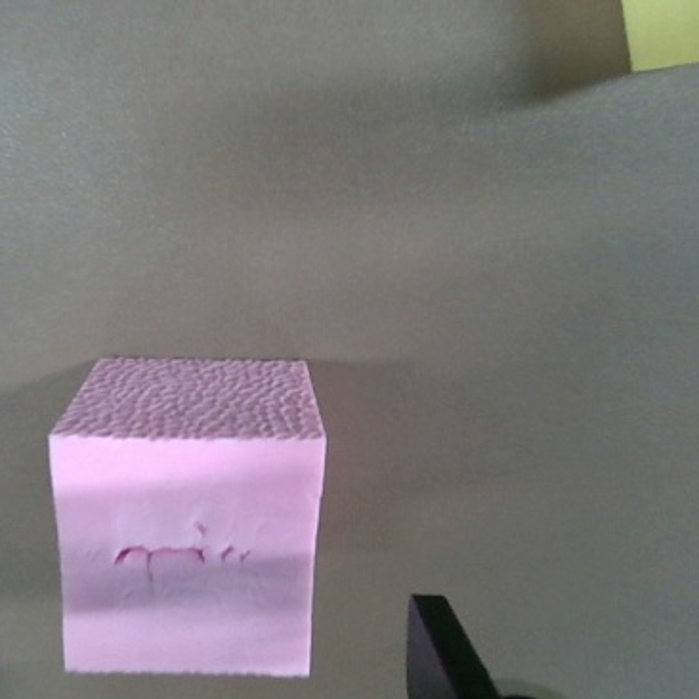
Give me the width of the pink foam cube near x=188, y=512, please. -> 6 cm.
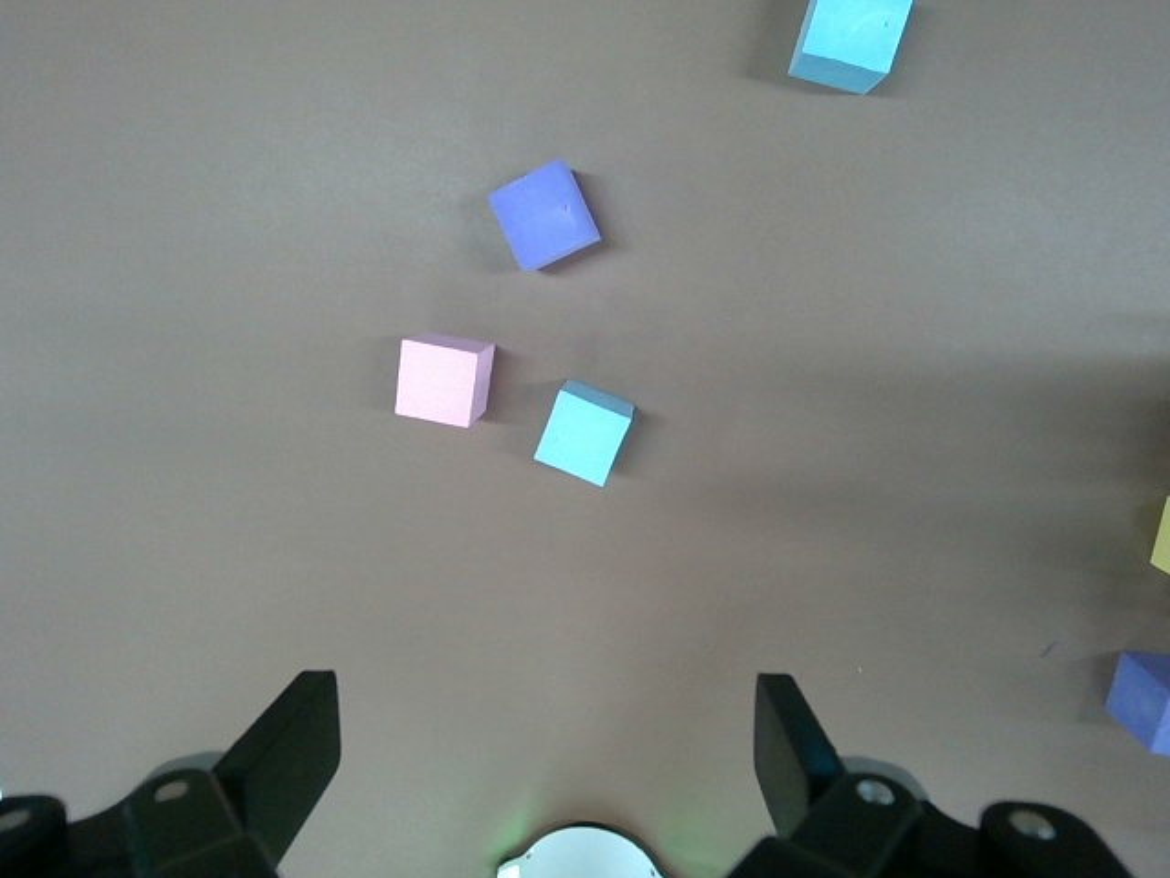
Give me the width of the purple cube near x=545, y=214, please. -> 6 cm.
